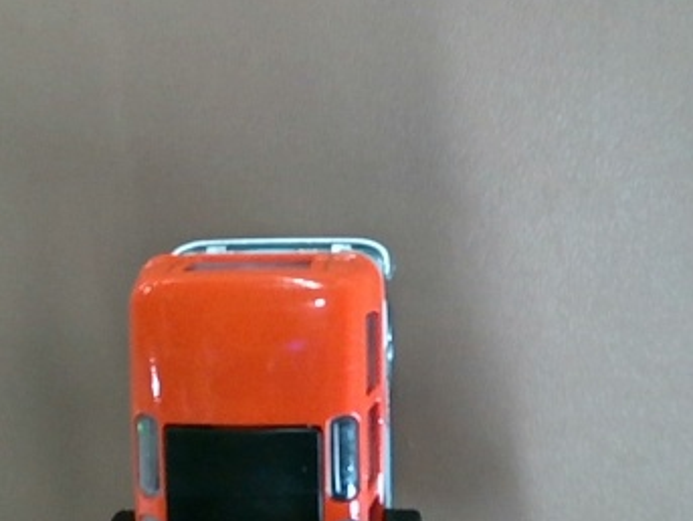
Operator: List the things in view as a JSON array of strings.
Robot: ["orange toy vehicle", "plain brownish-grey surface"]
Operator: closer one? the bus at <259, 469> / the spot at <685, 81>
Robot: I'd say the bus at <259, 469>.
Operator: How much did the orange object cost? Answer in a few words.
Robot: Can't tell from the photo.
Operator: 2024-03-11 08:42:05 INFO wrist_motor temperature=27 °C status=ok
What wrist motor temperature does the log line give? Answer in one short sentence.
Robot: The wrist motor temperature is 27 °C.
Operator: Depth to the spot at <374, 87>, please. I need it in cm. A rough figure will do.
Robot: Close to 18 cm.
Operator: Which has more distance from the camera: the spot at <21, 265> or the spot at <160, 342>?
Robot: I think the spot at <21, 265>.
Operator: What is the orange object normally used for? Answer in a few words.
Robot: Playing with or display
